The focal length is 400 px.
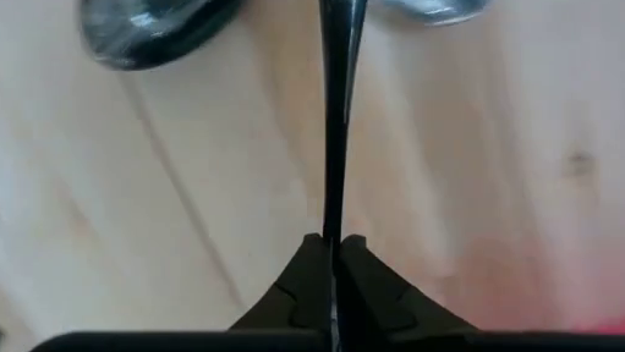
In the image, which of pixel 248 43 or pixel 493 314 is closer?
pixel 248 43

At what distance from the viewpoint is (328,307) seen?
0.07 meters

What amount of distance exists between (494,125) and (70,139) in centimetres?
15.8

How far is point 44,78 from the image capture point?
137 mm

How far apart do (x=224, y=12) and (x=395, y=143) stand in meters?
0.07

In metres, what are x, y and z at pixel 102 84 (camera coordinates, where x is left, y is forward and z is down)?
(0.075, 0.138, -0.033)

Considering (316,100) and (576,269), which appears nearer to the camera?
(316,100)

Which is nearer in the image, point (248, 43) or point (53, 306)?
point (248, 43)

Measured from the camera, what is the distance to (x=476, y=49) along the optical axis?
0.460ft

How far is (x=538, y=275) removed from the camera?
16.9 cm

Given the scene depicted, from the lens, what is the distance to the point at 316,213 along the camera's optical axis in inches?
6.17

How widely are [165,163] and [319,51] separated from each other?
0.07 m

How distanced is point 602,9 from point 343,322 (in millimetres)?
136

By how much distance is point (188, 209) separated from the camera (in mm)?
154

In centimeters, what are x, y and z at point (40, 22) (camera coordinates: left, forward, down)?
(9.3, 13.1, -5.2)

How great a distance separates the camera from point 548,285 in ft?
0.56

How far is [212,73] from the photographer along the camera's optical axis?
13.8 cm

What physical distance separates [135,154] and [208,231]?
41mm

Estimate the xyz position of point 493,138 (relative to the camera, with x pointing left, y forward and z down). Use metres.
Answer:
(-0.067, 0.150, -0.014)

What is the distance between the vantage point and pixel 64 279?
162mm

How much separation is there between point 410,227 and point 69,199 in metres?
0.14
